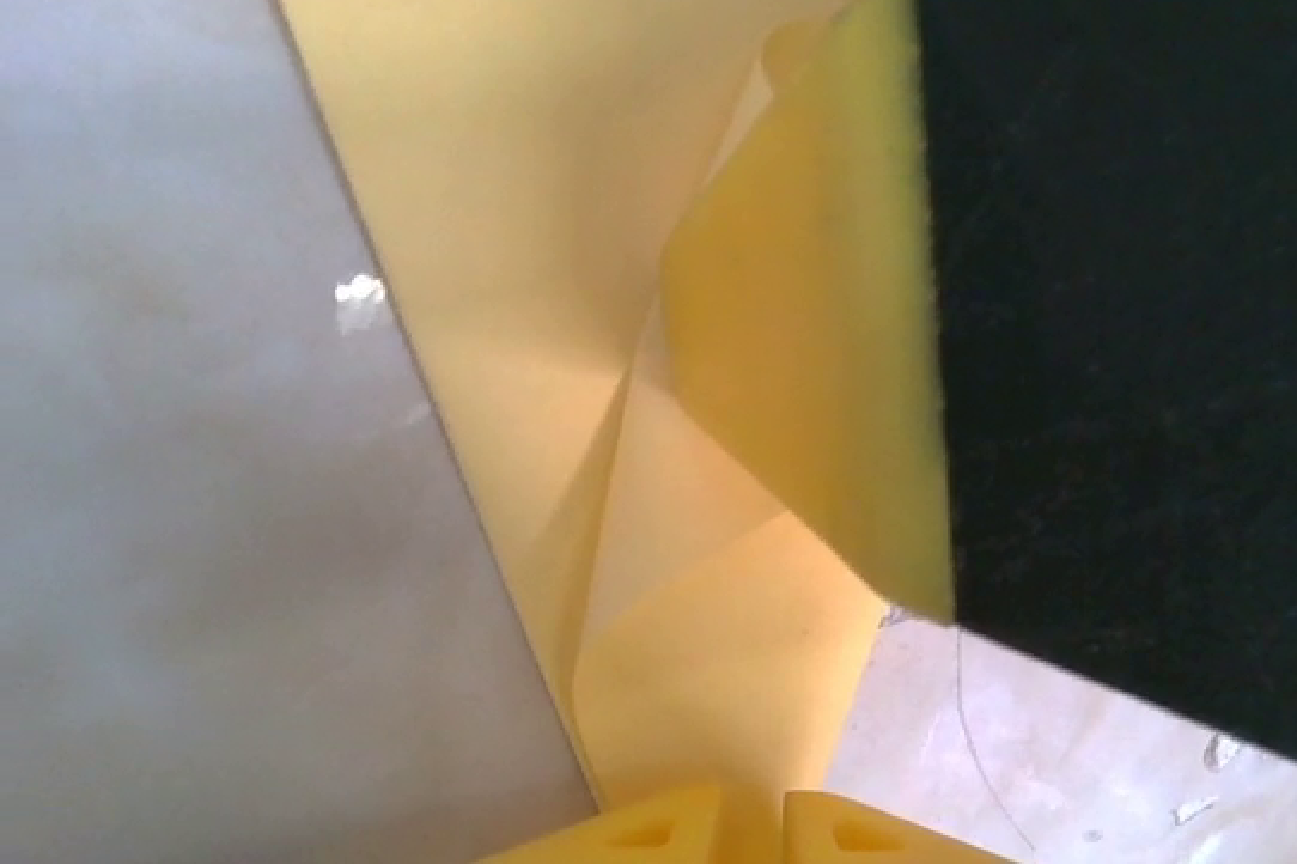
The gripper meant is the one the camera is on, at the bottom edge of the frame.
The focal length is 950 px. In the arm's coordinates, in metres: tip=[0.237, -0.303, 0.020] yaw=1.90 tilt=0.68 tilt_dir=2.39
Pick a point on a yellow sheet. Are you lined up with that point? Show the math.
Yellow sheet: at (530, 72)
Spot straight below the gripper: (731, 813)
Error right in the picture ≈ -0.019 m
Error up in the picture ≈ 0.071 m
Picture right, in the arm's axes = (cos(yaw), sin(yaw)) = (cos(1.90), sin(1.90)) = (-0.323, 0.946)
Picture up, in the arm's axes = (-sin(yaw), cos(yaw)) = (-0.946, -0.323)
Move = error right * picture right + error up * picture up = -0.019 * (-0.323, 0.946) + 0.071 * (-0.946, -0.323) = (-0.061, -0.041) m
Target = tip + move = (0.237, -0.303) + (-0.061, -0.041) = (0.176, -0.344) m
Distance to move = sqrt((-0.061)^2 + (-0.041)^2) = 0.073 m
Lined up (within 0.02 m)? 0.073 >= 0.02, so no
